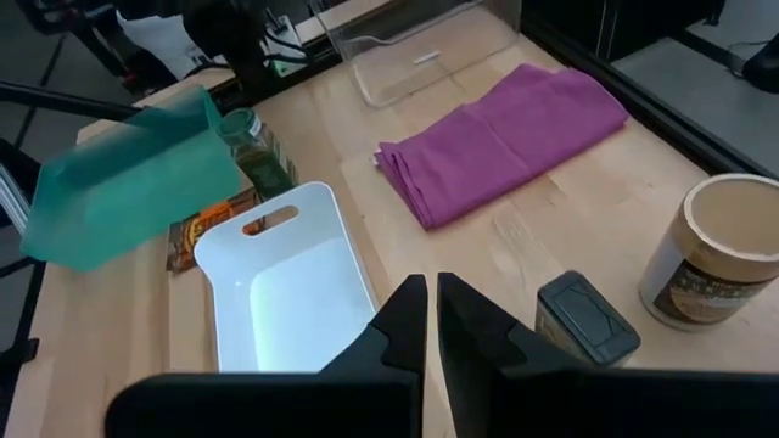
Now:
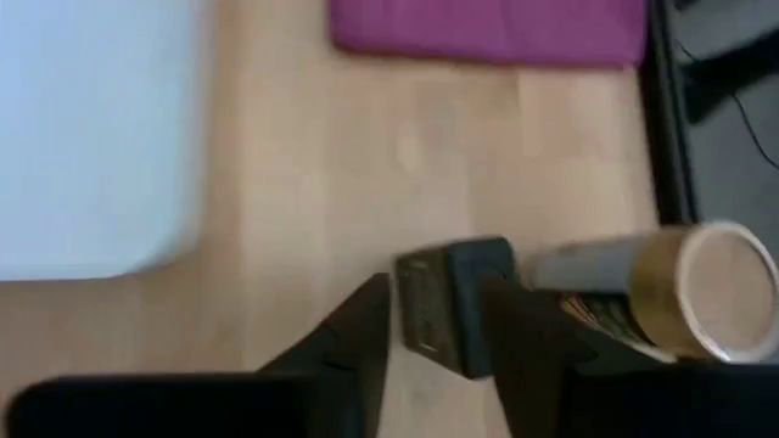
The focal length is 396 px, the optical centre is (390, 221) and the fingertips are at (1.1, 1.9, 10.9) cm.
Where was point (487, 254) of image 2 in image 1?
[564, 285]
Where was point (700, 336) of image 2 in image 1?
[740, 255]
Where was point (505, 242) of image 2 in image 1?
[573, 272]
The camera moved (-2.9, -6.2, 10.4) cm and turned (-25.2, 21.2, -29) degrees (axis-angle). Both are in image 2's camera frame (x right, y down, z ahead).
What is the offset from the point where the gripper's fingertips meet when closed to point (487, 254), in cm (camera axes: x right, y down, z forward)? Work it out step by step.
Match in image 1: (564, 285)
Lens distortion: small
Corrected for the turn = (564, 285) rotated by (25.2, -21.2, 29) degrees = (405, 151)
Disparity in y = 151 - 254 = -103 px
Pixels from centre = 151 - 221 = -70 px
Depth = (focal length * move down - pixels from centre * move ahead) / disparity = (396 * (-6.2) - (-70) * 10.4) / (-103) = (-2455.2 - (-728)) / (-103) = -1727.2 / (-103) = 16.8 cm
Right of the camera = (x - centre x) * depth / focal length = (487 - 390) * 16.8 / 396 = 4.1 cm
Down from the camera = (y - centre y) * depth / focal length = (254 - 221) * 16.8 / 396 = 1.4 cm
From the fingertips = (right, down, depth) - fingertips = (4.1, 1.4, 16.8) - (1.1, 1.9, 10.9) = (3.0, -0.5, 5.9) cm
Between the fingers? no
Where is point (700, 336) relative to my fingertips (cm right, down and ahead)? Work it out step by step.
Match in image 1: (740, 255)
Lens distortion: small
Corrected for the turn = (740, 255) rotated by (25.2, -21.2, 29) degrees = (530, 195)
Disparity in x = 530 - 700 = -170 px
Pixels from centre = 530 - 390 = 140 px
Depth = (focal length * move right - pixels from centre * move ahead) / disparity = (396 * (-2.9) - 140 * 10.4) / (-170) = (-1148.4 - 1456) / (-170) = -2604.4 / (-170) = 15.3 cm
Right of the camera = (x - centre x) * depth / focal length = (700 - 390) * 15.3 / 396 = 12.0 cm
Down from the camera = (y - centre y) * depth / focal length = (336 - 221) * 15.3 / 396 = 4.4 cm
From the fingertips = (right, down, depth) - fingertips = (12.0, 4.4, 15.3) - (1.1, 1.9, 10.9) = (10.9, 2.5, 4.4) cm
Between the fingers? no
